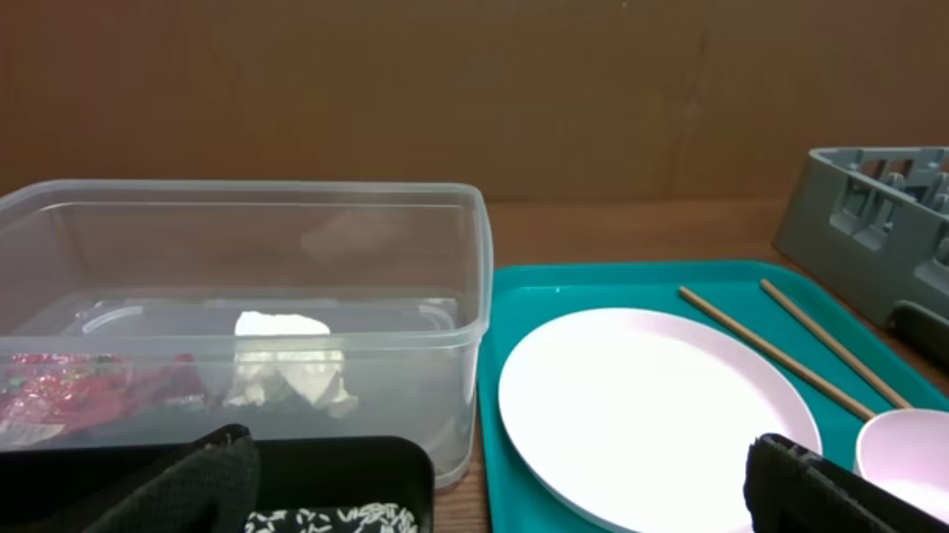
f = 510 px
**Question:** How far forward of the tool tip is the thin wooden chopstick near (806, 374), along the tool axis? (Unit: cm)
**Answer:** 21.7 centimeters

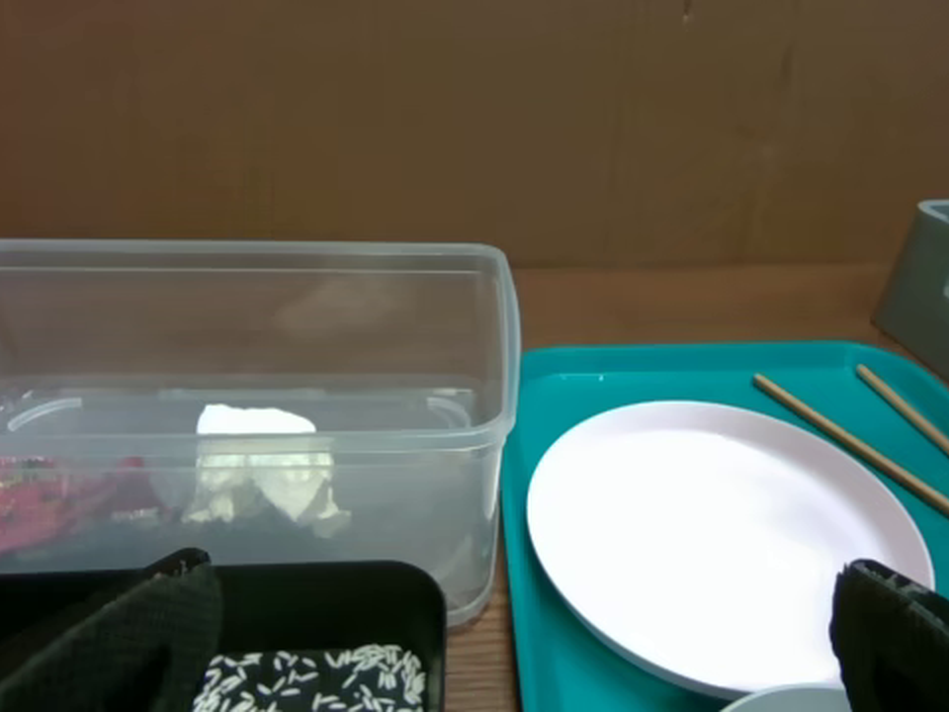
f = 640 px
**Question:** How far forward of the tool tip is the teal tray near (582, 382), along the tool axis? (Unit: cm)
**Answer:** 31.8 centimeters

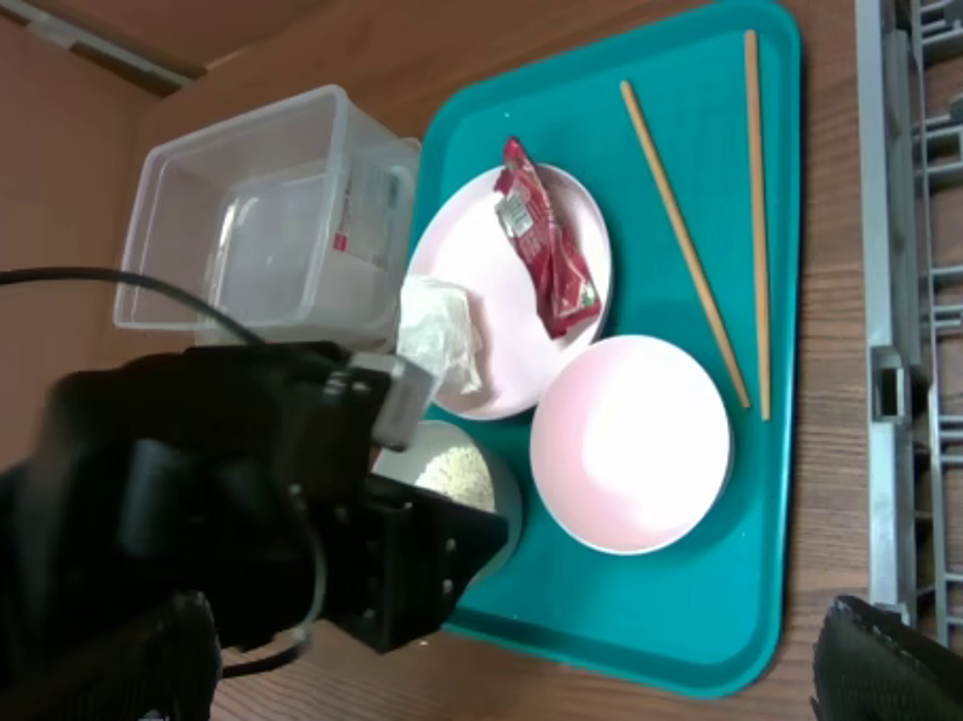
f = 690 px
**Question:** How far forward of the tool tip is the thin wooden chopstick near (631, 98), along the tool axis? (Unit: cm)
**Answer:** 42.8 centimeters

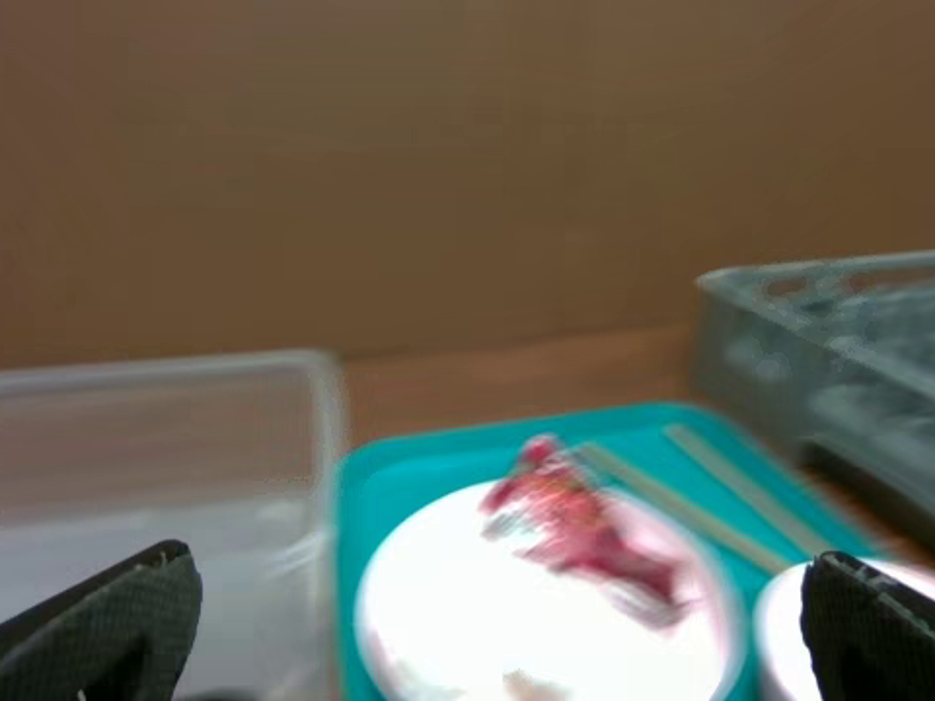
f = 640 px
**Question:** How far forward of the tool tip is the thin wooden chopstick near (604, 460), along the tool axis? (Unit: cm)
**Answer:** 30.9 centimeters

